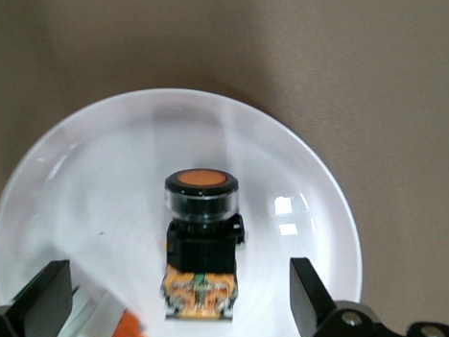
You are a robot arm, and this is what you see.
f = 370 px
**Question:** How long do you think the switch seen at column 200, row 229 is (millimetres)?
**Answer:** It measures roughly 71 millimetres.

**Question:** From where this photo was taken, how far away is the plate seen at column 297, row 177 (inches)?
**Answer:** About 7.2 inches.

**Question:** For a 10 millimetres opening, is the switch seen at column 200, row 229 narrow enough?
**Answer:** No

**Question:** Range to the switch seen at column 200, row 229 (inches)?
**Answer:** Around 6.6 inches.

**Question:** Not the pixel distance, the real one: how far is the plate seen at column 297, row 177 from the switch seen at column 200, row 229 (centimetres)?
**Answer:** About 5.5 centimetres, straight-line.

